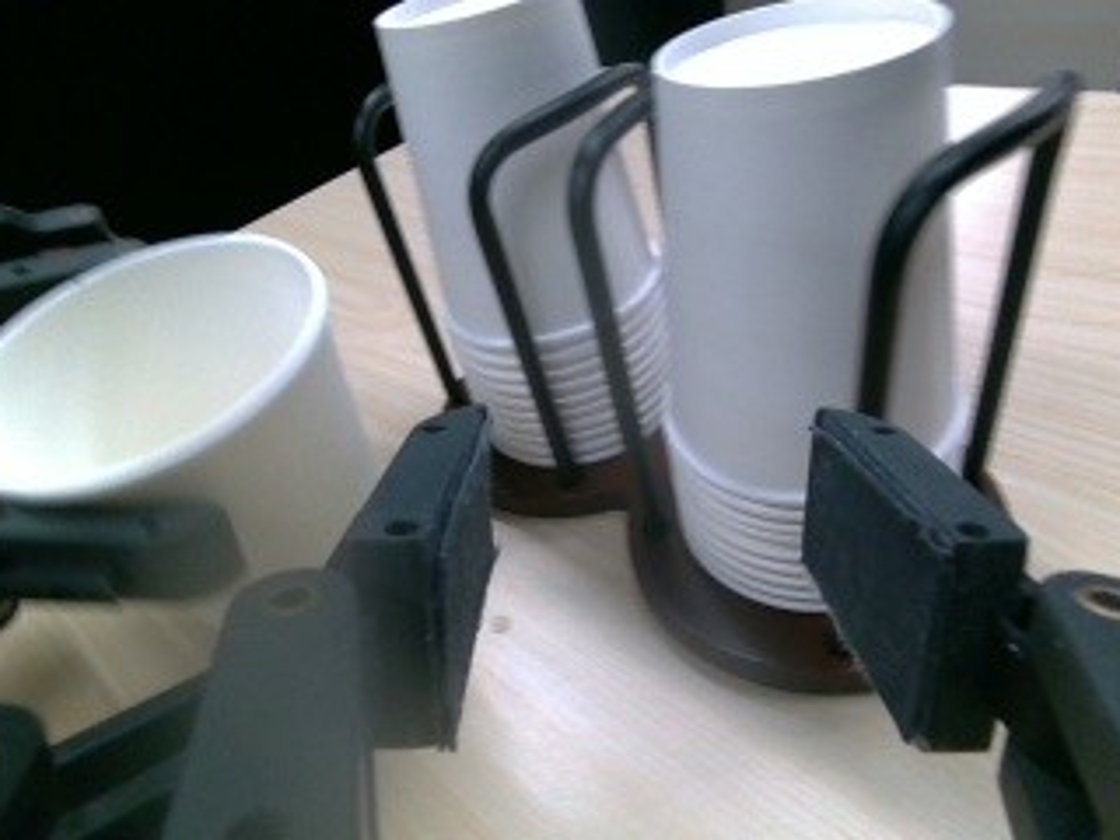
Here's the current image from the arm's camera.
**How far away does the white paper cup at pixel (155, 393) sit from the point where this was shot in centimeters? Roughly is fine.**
Its depth is about 19 cm.

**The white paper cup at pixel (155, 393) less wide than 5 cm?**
No

